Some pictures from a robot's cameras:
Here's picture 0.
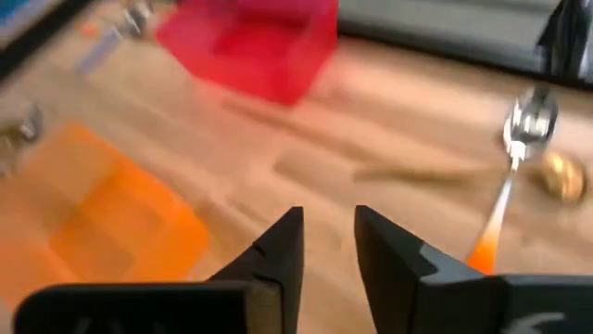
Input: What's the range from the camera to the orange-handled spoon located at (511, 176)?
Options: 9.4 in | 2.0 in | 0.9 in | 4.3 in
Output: 9.4 in
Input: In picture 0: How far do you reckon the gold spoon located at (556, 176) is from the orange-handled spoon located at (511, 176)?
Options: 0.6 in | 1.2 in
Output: 1.2 in
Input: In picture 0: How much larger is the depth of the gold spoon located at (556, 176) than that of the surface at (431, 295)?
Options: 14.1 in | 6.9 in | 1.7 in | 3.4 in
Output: 6.9 in
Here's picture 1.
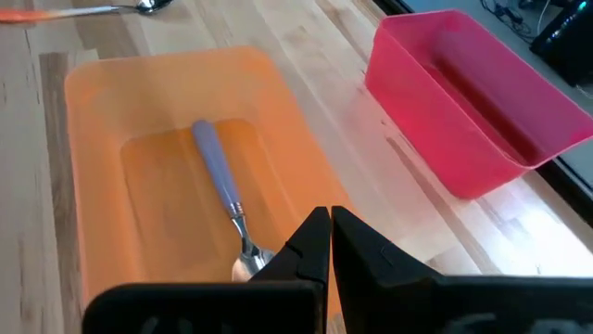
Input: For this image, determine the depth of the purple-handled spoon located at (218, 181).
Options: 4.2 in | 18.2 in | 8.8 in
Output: 8.8 in
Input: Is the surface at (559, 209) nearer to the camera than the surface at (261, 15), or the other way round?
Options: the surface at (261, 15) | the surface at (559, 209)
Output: the surface at (559, 209)
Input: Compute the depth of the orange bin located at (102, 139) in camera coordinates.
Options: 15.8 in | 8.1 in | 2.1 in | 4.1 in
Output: 8.1 in
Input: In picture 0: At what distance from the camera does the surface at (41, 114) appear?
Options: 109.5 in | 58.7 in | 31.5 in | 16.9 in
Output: 16.9 in
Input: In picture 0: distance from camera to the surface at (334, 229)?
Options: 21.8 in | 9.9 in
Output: 9.9 in
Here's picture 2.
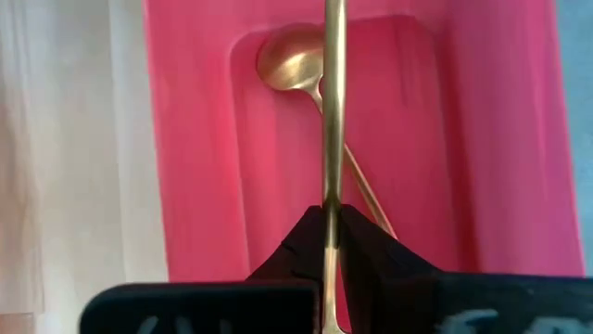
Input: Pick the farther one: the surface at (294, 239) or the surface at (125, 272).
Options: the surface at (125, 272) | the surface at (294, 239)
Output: the surface at (125, 272)
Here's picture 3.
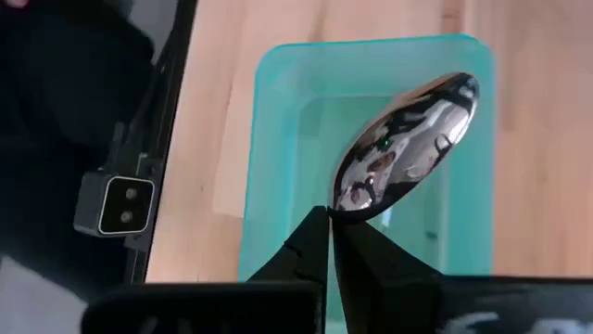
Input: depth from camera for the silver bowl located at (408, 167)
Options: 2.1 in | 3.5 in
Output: 3.5 in
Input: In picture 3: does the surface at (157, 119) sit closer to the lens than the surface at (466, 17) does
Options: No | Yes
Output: No
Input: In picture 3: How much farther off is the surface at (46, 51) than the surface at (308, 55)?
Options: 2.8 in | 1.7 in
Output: 2.8 in
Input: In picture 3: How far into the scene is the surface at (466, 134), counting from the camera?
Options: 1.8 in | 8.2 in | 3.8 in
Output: 8.2 in
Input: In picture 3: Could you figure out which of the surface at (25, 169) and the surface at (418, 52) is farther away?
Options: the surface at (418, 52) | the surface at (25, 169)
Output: the surface at (25, 169)
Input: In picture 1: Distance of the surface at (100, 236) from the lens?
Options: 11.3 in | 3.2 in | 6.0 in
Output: 6.0 in
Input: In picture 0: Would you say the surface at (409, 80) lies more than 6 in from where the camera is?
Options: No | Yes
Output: Yes
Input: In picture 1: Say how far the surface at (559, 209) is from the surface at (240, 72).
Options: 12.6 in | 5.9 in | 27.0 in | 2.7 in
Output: 12.6 in
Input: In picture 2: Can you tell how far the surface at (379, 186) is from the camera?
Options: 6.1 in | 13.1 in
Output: 6.1 in
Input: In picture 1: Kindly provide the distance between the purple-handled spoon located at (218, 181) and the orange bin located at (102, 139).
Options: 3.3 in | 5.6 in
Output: 3.3 in
